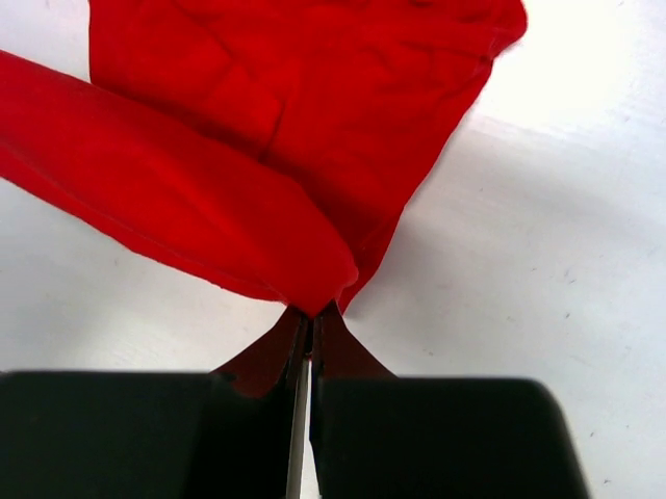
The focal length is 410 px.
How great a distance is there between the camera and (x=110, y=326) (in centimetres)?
37.4

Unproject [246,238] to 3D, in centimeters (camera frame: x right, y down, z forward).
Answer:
(-3.0, -0.6, 14.1)

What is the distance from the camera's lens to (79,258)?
35.5 cm

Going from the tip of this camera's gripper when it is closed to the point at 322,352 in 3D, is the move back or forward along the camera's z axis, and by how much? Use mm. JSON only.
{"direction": "back", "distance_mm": 61}

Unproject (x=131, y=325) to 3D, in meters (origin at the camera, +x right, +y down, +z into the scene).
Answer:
(-0.182, 0.063, 0.366)

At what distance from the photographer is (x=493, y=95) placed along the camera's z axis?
22.5cm

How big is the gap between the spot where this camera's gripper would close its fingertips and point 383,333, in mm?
158

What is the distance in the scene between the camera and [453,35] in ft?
0.694

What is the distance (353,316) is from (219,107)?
0.555ft

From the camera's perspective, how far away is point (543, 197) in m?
0.235

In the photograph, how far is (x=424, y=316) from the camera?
283mm

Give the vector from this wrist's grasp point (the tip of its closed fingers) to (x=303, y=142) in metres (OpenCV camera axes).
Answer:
(-0.012, -0.087, 0.103)

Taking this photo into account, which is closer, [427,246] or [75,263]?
[427,246]

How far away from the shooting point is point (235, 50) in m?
0.247

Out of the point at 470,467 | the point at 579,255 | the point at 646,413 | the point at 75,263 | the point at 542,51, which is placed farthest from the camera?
the point at 75,263

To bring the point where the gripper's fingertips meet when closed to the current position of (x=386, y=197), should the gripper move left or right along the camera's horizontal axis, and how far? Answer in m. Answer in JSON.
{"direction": "right", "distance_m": 0.039}

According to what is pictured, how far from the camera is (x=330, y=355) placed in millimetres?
87

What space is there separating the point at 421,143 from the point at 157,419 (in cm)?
23.0

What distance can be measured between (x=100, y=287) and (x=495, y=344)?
0.331 metres

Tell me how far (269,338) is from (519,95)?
0.661ft

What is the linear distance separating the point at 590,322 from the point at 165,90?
1.013 feet

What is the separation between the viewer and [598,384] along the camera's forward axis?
26.4 centimetres

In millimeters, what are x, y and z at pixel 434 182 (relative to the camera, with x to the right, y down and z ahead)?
(62, -45, 249)

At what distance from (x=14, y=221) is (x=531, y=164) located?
1.384 feet

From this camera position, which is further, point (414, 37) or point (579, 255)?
point (579, 255)

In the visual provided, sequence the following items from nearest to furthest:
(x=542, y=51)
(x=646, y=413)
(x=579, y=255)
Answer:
(x=542, y=51) → (x=579, y=255) → (x=646, y=413)
